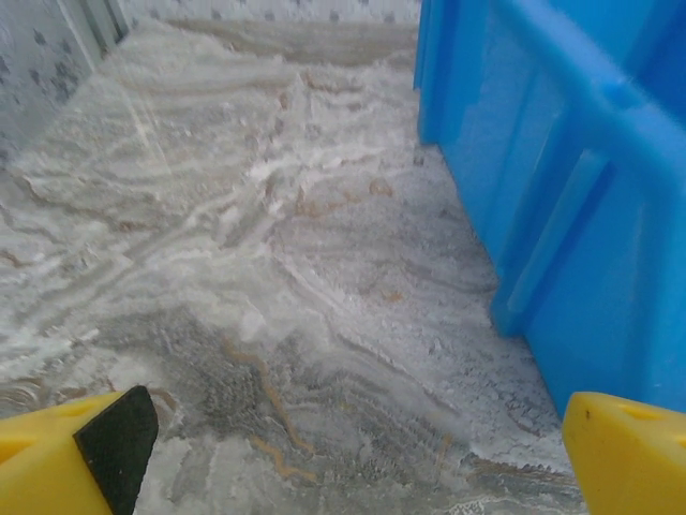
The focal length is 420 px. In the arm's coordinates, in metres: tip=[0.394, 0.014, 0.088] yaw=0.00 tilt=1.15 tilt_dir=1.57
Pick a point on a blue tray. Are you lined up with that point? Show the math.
Blue tray: at (568, 215)
Spot straight below the gripper: (356, 490)
Error right in the picture: about 0.067 m
Error up in the picture: about 0.062 m
Picture right, in the arm's axes = (cos(yaw), sin(yaw)) = (cos(0.00), sin(0.00)) = (1.000, 0.000)
Picture up, in the arm's axes = (-sin(yaw), cos(yaw)) = (0.000, 1.000)
Move = error right * picture right + error up * picture up = 0.067 * (1.000, 0.000) + 0.062 * (0.000, 1.000) = (0.067, 0.062) m
Goal = tip + move = (0.394, 0.014) + (0.067, 0.062) = (0.461, 0.076) m
Distance to move = sqrt(0.067^2 + 0.062^2) = 0.091 m
Lined up (within 0.02 m)? 0.091 >= 0.02, so no
